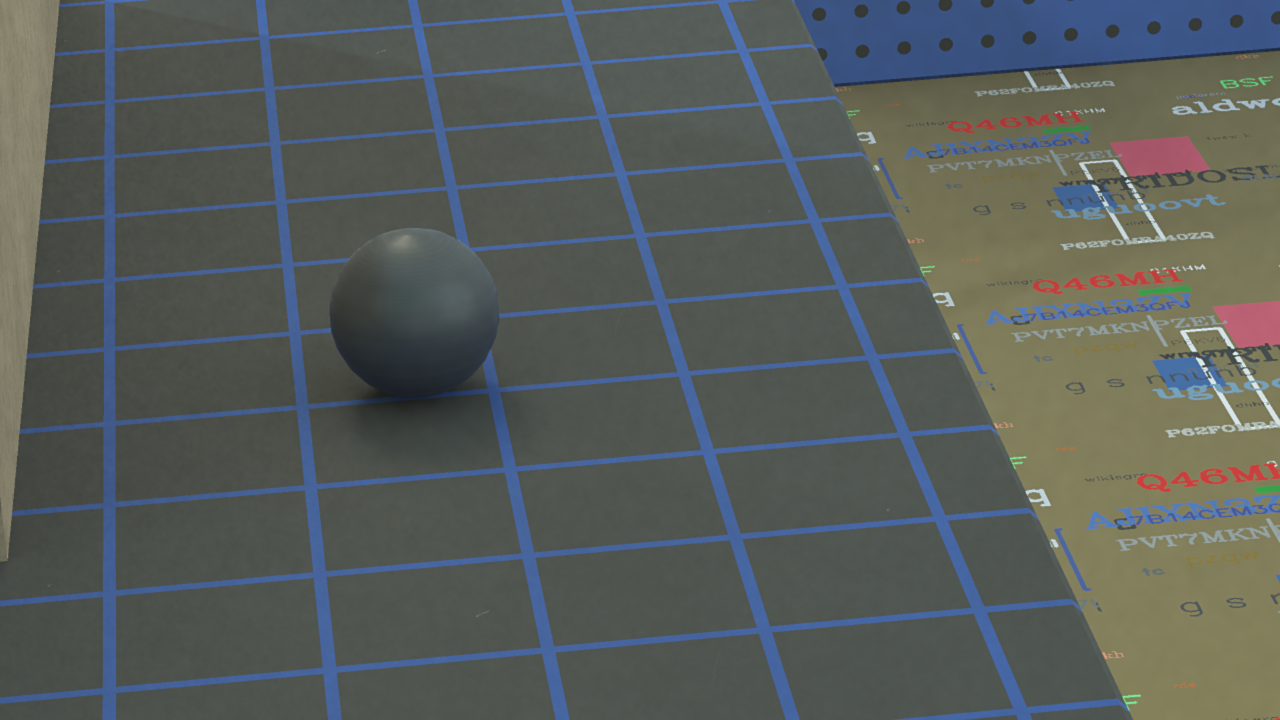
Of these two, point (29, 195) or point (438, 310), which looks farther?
point (29, 195)

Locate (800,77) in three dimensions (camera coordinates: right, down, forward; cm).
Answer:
(4.5, -7.9, 119.2)

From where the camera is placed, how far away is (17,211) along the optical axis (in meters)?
1.040

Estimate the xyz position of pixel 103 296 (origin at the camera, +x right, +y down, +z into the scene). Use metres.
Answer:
(-0.135, -0.016, 1.065)

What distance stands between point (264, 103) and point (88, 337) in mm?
167

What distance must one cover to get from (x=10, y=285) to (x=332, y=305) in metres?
0.077

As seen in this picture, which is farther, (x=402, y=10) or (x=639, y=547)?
(x=402, y=10)

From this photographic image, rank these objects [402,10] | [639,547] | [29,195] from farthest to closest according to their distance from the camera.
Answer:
[402,10], [29,195], [639,547]

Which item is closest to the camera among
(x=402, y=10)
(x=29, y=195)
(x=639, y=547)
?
(x=639, y=547)

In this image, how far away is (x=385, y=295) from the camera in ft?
3.201

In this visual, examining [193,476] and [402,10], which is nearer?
[193,476]

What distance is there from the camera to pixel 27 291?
1053 mm

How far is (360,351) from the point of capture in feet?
3.219

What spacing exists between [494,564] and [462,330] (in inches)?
3.24

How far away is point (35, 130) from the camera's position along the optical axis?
1.130 metres

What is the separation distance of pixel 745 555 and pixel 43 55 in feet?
1.171

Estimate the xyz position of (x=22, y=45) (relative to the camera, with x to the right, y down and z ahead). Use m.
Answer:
(-0.161, -0.082, 1.105)

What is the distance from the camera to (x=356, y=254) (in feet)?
3.242

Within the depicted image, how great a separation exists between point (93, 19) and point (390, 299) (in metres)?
0.323

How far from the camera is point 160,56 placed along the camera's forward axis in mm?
1233

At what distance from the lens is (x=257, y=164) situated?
1147 mm

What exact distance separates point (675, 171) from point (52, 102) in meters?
0.191

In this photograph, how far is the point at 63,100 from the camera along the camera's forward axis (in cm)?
120.2
